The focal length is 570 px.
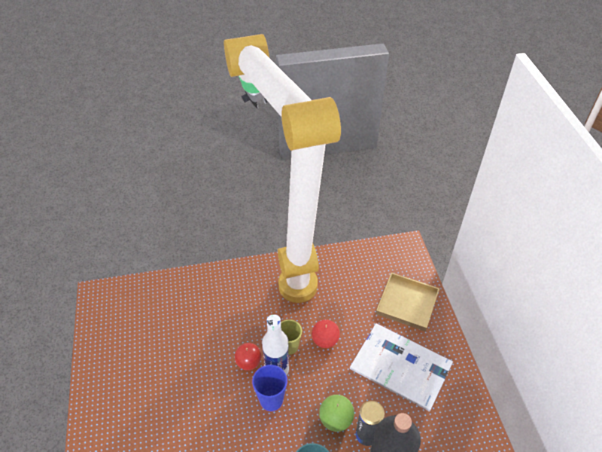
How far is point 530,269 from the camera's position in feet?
4.605

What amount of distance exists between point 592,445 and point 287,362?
0.702 metres

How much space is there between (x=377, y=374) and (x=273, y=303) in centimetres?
34.2

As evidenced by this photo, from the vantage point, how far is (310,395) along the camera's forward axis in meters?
1.394

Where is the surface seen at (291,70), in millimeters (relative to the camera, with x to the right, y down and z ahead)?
(-48, -786, 2887)

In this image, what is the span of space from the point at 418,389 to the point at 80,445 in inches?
31.68

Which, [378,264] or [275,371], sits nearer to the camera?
[275,371]

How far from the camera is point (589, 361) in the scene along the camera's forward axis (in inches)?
47.95

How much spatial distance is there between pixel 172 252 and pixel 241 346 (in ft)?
5.114

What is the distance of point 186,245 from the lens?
291.9 cm

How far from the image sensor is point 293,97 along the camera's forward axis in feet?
3.516

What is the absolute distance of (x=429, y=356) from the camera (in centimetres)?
145.3

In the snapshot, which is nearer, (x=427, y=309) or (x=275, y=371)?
(x=275, y=371)

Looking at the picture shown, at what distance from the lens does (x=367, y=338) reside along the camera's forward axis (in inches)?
58.55

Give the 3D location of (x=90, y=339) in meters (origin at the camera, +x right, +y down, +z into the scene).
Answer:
(-0.551, 0.297, 1.496)

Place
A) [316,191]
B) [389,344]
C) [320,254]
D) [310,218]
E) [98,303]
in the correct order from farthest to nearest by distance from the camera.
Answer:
1. [320,254]
2. [98,303]
3. [389,344]
4. [310,218]
5. [316,191]

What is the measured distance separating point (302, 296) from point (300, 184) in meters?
0.471

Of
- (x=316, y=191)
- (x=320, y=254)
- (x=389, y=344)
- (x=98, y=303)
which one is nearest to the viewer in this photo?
(x=316, y=191)

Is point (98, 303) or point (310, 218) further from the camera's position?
point (98, 303)

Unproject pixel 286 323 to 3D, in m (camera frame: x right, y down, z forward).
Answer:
(-0.037, 0.247, 1.448)

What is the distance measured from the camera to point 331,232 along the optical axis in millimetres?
2976

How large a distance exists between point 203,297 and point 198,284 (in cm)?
5.0

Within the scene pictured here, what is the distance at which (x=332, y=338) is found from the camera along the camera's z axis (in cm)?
143.8
